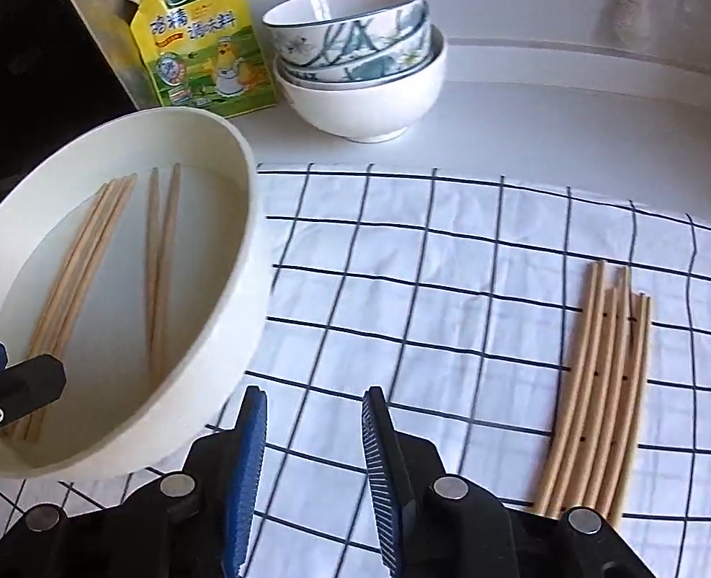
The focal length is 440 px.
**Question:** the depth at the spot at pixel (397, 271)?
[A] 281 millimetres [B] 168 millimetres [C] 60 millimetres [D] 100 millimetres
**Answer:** [A]

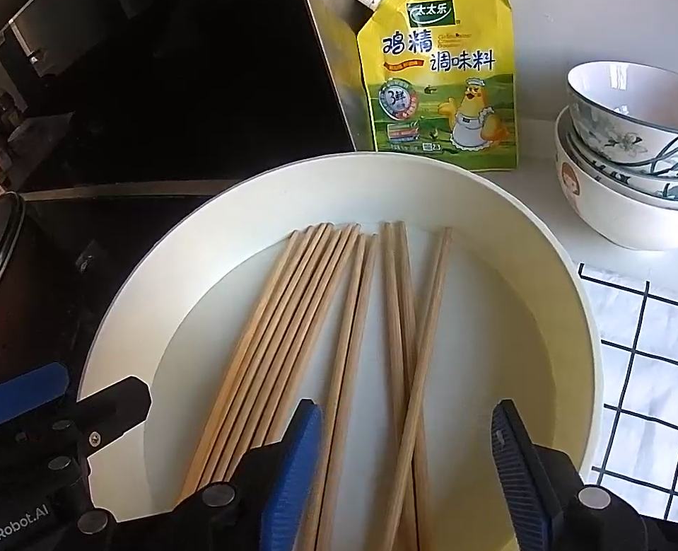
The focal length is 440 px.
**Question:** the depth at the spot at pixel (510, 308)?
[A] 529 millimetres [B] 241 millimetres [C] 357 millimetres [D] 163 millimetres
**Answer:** [B]

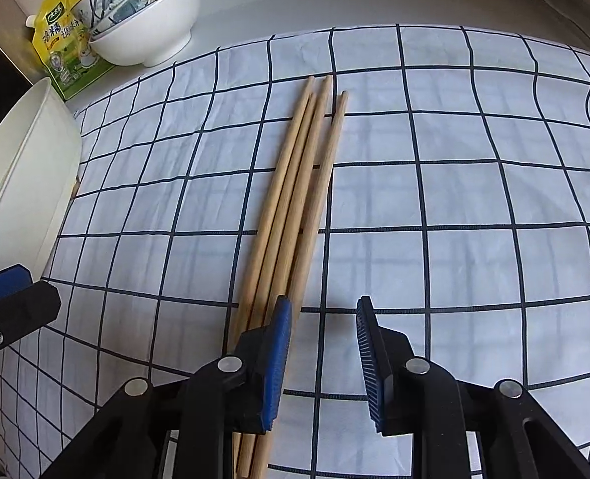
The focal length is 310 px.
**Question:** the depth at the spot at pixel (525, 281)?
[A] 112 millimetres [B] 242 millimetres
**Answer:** [A]

